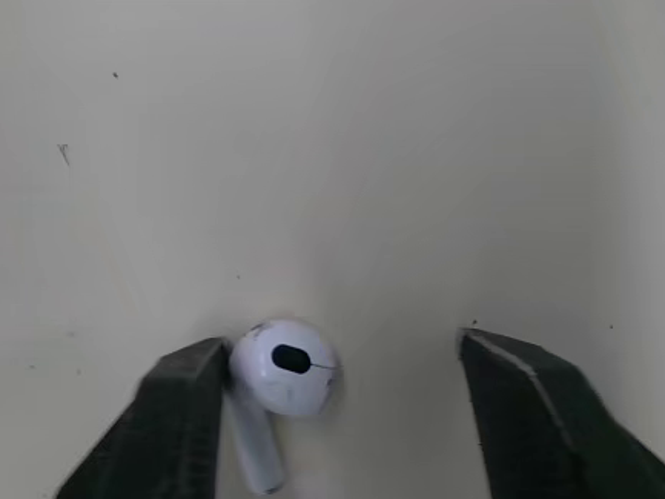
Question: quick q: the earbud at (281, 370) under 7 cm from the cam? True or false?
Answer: False

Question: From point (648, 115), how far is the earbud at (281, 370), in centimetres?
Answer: Just about 7.5 cm.

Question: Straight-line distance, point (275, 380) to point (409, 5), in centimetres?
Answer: The distance is about 6.4 cm.

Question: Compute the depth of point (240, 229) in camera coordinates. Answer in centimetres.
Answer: Roughly 9.9 cm.

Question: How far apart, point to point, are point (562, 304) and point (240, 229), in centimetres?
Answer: ~5.7 cm

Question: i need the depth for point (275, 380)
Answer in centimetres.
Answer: Somewhere near 9.4 cm.

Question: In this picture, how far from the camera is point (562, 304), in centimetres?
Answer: The depth is 10.6 cm.

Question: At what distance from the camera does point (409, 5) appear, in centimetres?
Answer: It's roughly 10.0 cm from the lens.

